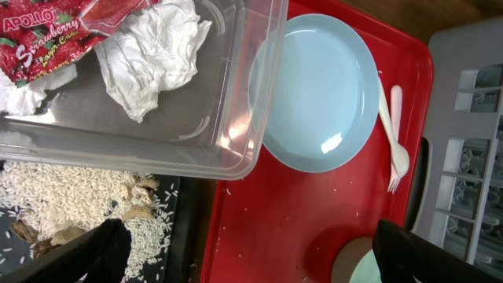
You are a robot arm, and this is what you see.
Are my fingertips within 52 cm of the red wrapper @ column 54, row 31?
Yes.

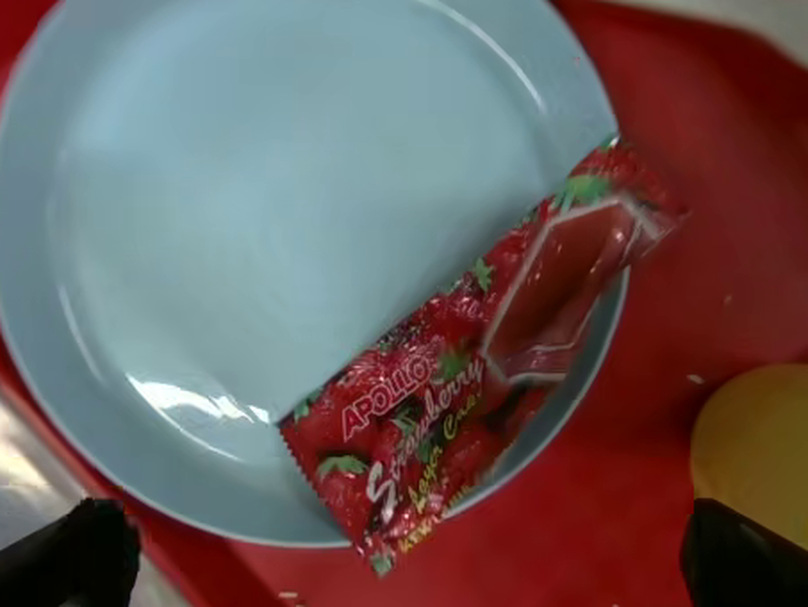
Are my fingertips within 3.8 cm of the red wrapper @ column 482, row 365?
No.

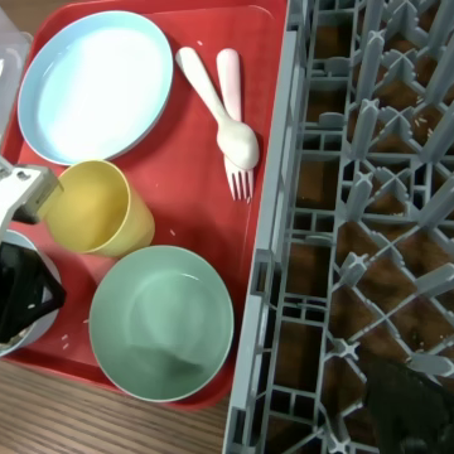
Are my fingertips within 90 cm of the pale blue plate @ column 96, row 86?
Yes.

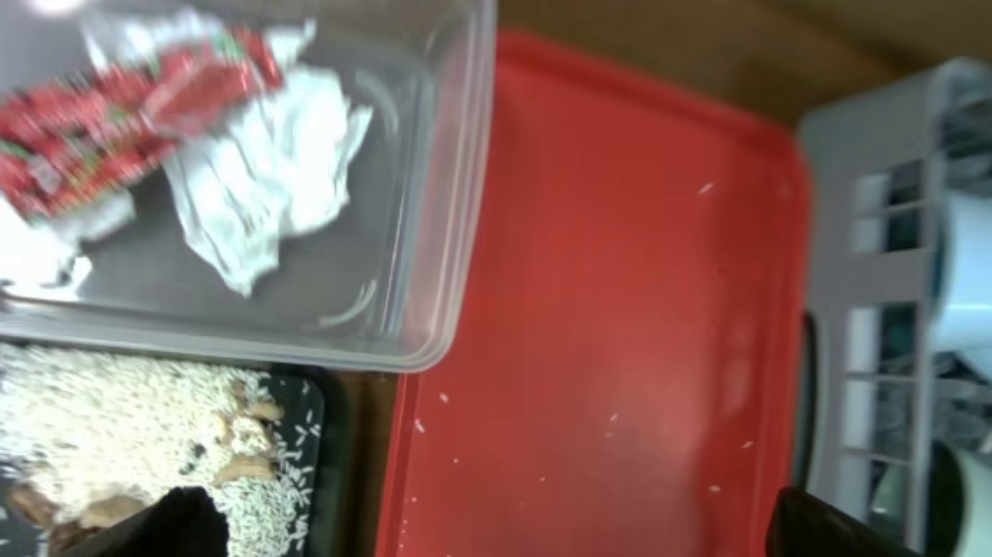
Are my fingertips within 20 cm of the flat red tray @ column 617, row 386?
No.

